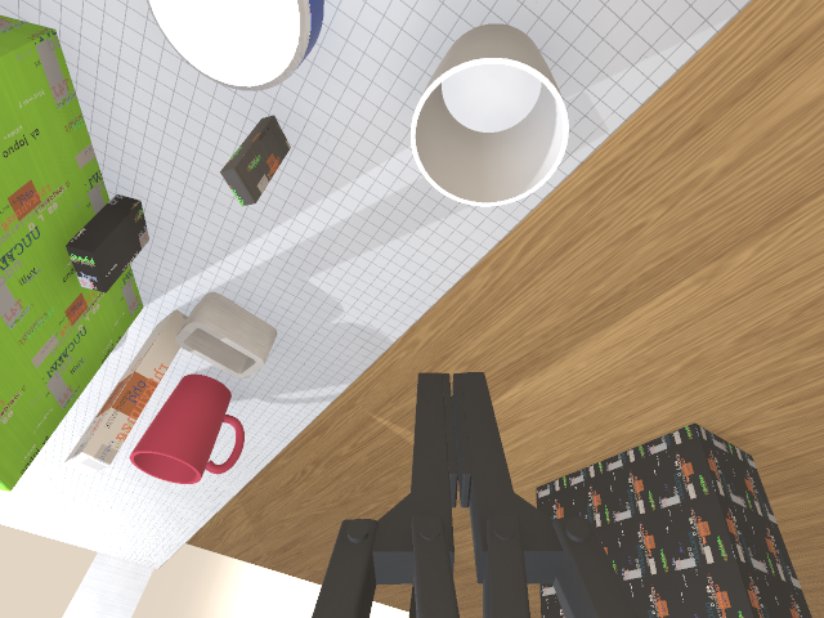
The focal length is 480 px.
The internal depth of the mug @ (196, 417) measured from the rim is 9.6cm.
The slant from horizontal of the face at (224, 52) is 0 deg.
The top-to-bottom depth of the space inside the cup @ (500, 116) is 6.6cm.
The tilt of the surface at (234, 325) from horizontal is 90 deg.
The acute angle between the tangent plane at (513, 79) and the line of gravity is 90 deg.
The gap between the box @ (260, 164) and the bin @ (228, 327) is 17.4cm.
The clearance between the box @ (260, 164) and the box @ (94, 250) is 13.3cm.
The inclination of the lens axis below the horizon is 43 deg.
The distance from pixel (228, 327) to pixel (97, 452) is 13.8cm.
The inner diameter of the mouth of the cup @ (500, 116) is 6.9cm.
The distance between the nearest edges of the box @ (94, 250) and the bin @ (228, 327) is 6.8cm.
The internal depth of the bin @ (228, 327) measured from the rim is 3.0cm.
